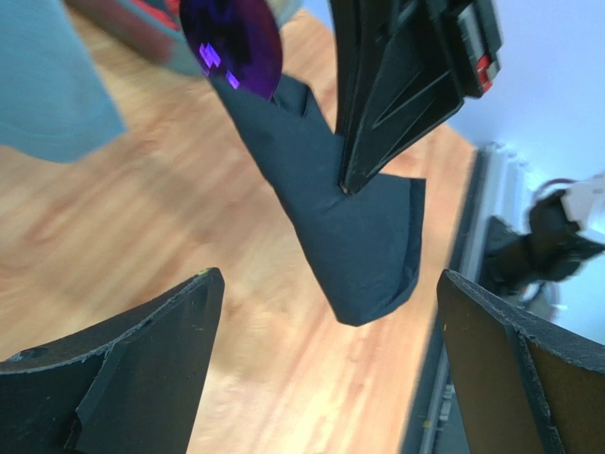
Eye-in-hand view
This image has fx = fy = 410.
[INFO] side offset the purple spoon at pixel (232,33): Left 4 centimetres.
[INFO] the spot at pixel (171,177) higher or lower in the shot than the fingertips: Higher.
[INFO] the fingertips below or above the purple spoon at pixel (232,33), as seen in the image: Below.
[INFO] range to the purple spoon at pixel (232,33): 18 centimetres.
